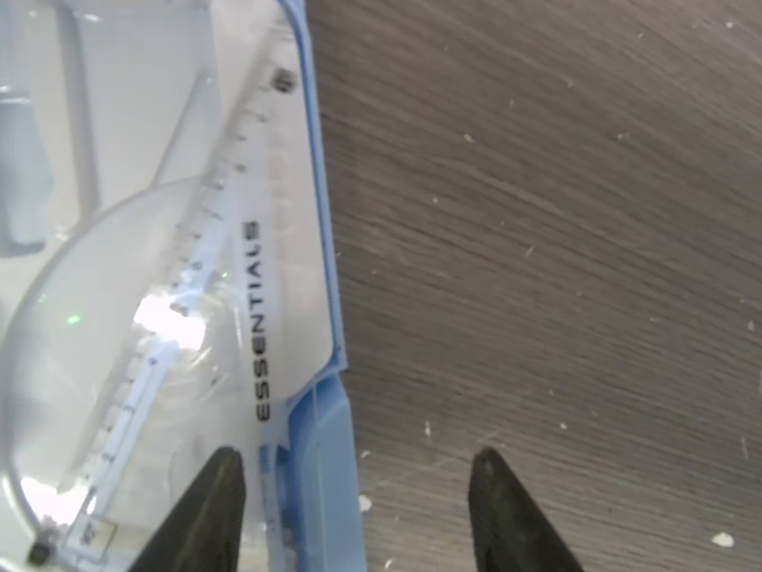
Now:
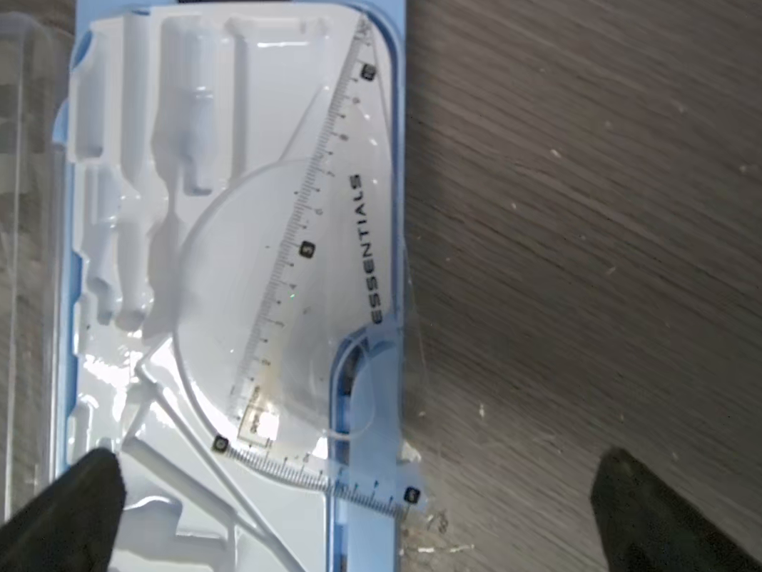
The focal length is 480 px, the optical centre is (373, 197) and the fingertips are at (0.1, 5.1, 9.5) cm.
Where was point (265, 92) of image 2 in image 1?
[118, 89]
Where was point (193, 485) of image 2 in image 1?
out of view
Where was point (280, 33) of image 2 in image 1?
[131, 3]
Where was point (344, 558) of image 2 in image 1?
out of view
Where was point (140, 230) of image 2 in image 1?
out of view
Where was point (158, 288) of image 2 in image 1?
out of view
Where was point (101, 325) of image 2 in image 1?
out of view
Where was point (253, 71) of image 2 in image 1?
[93, 58]
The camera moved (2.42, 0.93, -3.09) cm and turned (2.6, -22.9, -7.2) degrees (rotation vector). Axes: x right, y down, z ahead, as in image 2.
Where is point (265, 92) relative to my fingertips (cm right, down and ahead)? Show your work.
Match in image 1: (118, 89)
Lens distortion: small
Without the rotation = (118, 89) rotated by (-2.6, 22.9, 7.2) degrees = (343, 106)
Shift in x = 343 - 265 = 78 px
Pixels from centre = 343 - 373 = -30 px
Depth = (focal length × move right - pixels from centre × move ahead) / shift = (480 × 2.42 - (-30) × (-3.09)) / 78 = (1161.6 - 92.7) / 78 = 1068.9 / 78 = 13.7 cm
Right of the camera ≈ -3.1 cm
Down from the camera ≈ -2.8 cm
From the fingertips = (right, down, depth) - fingertips = (-3.1, -2.8, 13.7) - (0.1, 5.1, 9.5) = (-3.2, -7.9, 4.2) cm
Between the fingers? no
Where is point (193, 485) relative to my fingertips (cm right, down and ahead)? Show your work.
Match in image 1: out of view, so can't triangulate
Estimated depth ≈ 13.9 cm
Right of the camera ≈ -5.2 cm
Down from the camera ≈ 7.8 cm
From the fingertips = (right, down, depth) - fingertips = (-5.2, 7.8, 13.9) - (0.1, 5.1, 9.5) = (-5.3, 2.7, 4.4) cm
Between the fingers? no
